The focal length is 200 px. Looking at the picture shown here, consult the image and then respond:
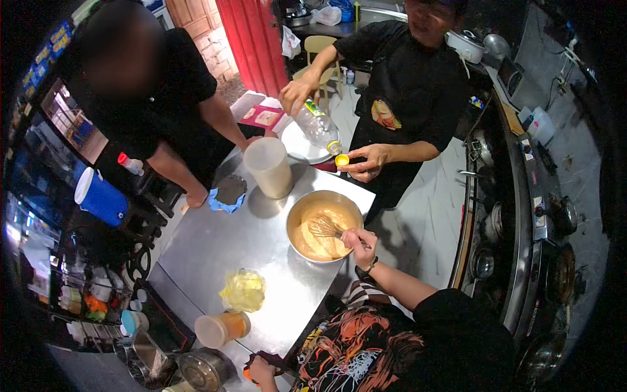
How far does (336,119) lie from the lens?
2.047 meters

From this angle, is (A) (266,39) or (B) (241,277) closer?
(B) (241,277)

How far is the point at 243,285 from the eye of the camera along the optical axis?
0.543 meters

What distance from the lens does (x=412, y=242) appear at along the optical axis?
1277 millimetres

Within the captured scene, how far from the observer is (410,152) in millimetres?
506

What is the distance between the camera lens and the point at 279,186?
0.659 m

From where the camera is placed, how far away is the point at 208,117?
592 millimetres

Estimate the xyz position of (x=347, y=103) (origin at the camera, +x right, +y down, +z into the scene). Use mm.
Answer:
(420, -959, 2114)

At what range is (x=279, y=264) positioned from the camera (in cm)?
60.6

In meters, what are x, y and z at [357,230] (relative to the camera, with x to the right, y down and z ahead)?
(0.104, 0.093, 0.424)

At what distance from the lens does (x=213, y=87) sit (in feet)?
1.768

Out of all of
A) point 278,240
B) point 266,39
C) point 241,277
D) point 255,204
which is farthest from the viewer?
point 266,39

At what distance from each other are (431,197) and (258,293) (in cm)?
147.5

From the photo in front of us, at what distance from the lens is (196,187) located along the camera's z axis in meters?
0.693

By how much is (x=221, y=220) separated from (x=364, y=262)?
1.747ft

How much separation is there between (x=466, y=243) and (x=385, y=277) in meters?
1.283

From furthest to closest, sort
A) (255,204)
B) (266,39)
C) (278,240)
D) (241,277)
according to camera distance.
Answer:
(266,39), (255,204), (278,240), (241,277)

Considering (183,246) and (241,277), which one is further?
(183,246)

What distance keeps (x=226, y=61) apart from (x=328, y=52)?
315.7 cm

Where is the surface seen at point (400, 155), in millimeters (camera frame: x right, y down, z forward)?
(243, -89, 499)

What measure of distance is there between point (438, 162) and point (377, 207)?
0.900 m

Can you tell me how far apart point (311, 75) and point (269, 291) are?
0.665 m
